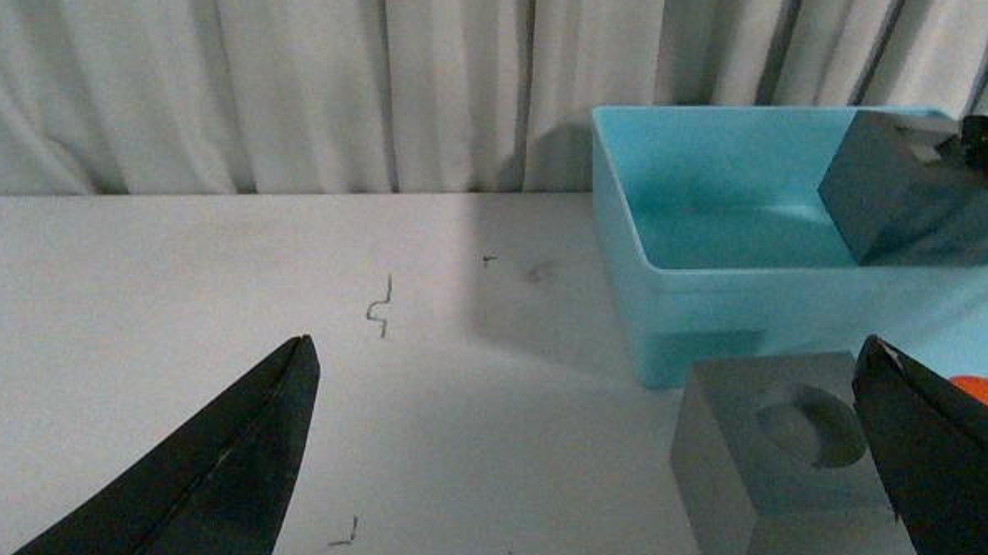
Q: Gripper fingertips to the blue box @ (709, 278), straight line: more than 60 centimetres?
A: no
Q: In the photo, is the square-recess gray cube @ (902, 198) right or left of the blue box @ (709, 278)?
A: right
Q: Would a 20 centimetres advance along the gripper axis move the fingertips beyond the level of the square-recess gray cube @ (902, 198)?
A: no
